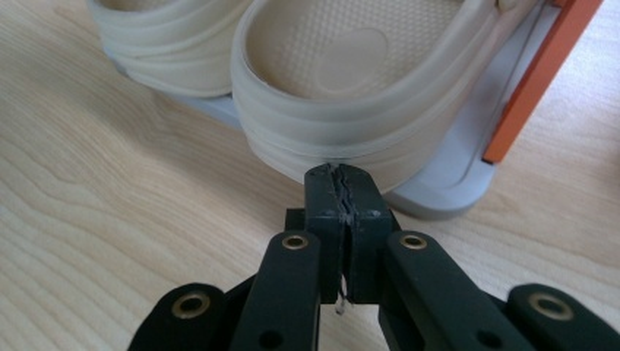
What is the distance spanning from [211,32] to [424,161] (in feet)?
0.35

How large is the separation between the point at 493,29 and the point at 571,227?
3.36 inches

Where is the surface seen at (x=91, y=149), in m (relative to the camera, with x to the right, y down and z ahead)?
(-0.124, -0.014, 0.179)

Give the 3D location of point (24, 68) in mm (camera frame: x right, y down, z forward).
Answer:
(-200, -75, 221)

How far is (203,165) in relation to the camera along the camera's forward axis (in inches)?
6.50

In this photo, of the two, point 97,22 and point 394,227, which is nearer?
point 394,227

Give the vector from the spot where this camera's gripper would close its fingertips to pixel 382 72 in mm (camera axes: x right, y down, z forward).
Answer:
(20, -47, 12)

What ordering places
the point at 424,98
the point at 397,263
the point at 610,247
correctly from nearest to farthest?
the point at 397,263
the point at 424,98
the point at 610,247

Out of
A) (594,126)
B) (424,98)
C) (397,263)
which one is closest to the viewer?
(397,263)

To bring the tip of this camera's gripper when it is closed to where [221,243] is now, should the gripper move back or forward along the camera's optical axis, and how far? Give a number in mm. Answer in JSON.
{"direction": "forward", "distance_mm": 32}

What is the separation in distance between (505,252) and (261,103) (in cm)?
11.2

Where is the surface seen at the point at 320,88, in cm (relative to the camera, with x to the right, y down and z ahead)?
(0.4, -3.3, 12.3)

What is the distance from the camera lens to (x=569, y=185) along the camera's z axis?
137 mm

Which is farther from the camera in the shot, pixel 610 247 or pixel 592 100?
pixel 592 100

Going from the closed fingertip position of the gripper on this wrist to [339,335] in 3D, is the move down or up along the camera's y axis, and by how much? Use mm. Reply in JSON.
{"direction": "down", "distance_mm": 55}

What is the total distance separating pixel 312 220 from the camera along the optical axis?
76 mm

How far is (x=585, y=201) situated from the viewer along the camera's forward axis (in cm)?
13.3

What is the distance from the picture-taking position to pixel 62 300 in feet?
0.46

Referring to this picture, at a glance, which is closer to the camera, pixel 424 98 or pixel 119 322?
pixel 424 98

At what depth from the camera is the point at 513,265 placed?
0.12 m

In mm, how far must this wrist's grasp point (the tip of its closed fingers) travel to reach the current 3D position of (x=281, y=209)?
43

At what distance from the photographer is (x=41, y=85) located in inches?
8.31

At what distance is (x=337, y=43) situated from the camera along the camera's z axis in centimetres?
13.5

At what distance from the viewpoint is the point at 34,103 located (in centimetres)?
20.4

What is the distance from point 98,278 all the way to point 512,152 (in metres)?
0.20

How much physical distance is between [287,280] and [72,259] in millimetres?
142

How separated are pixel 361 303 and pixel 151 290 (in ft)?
0.34
